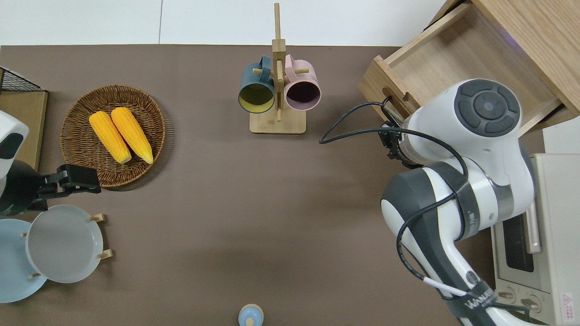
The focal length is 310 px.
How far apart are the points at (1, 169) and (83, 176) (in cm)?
10.9
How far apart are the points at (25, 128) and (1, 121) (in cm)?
2.1
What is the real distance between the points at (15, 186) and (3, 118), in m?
0.08
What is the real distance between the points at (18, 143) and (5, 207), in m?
0.08
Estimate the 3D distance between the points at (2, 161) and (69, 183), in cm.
8.9
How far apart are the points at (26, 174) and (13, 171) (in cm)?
1.8
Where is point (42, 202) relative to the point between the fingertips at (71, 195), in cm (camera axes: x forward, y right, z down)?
-0.9, -4.1, 1.1
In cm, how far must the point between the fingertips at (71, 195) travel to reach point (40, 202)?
4.4
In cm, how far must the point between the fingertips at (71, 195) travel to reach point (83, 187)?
7.2
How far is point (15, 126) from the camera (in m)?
0.34
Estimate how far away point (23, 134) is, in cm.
35.4
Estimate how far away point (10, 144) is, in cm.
34.4
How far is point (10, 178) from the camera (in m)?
0.37
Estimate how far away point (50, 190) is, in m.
0.43
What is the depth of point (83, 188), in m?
0.47
